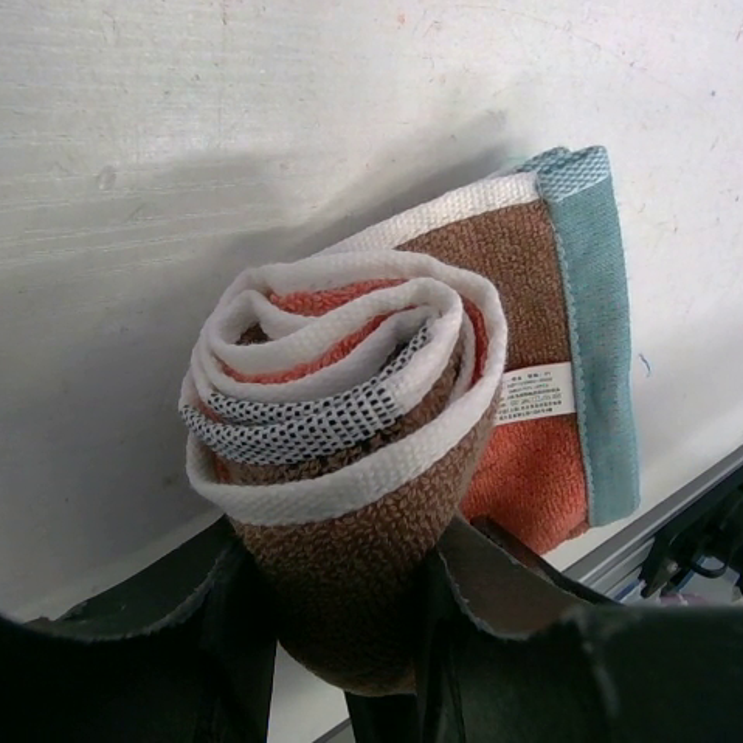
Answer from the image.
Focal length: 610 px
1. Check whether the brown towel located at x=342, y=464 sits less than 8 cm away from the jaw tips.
Yes
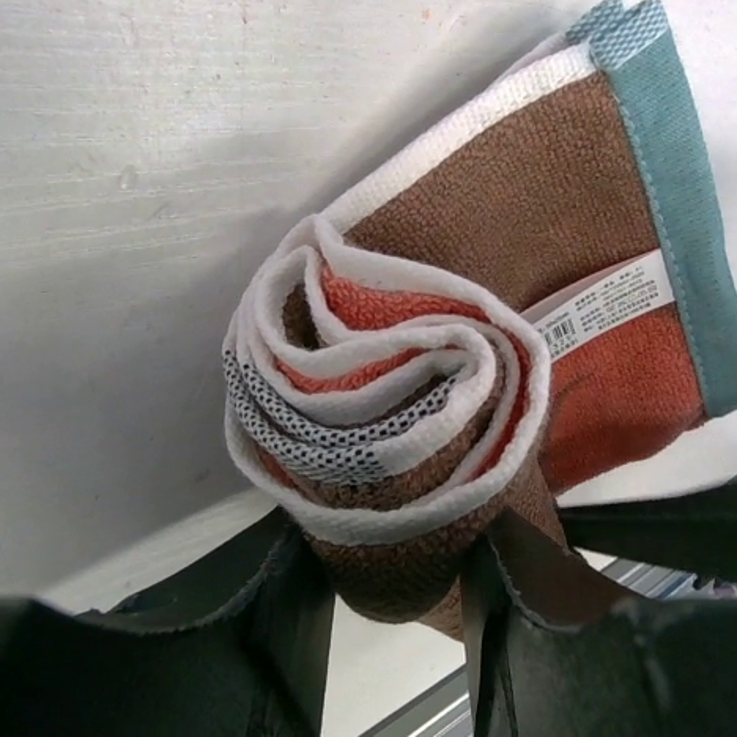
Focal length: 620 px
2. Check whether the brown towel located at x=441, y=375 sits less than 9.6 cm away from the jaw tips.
Yes
